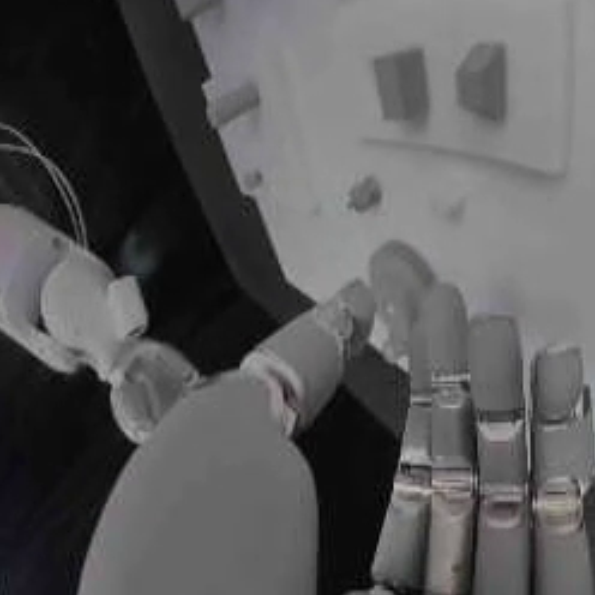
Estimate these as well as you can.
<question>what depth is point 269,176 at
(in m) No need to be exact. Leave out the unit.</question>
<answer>0.30</answer>
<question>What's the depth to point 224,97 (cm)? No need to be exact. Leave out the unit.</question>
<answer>23</answer>
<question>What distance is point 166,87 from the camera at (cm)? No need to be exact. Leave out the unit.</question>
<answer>48</answer>
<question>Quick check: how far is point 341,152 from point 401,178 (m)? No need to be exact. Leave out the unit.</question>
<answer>0.05</answer>
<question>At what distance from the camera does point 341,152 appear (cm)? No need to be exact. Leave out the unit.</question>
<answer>21</answer>
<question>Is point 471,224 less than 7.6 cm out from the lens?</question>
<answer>Nope.</answer>
